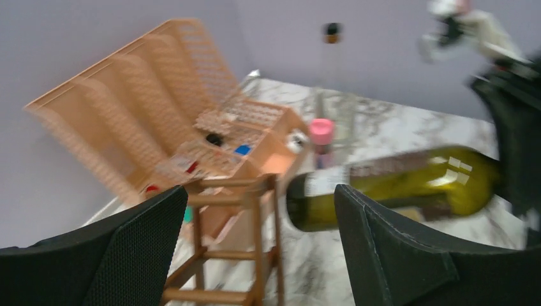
Input: If I nudge the bottle at (434, 184) horizontally to decrease its separation from the gripper, does it move left or right?
Output: left
Input: When the gripper slides sideways to push the bottle at (434, 184), which side of the gripper trails, left or right, from the camera's view?
Output: left
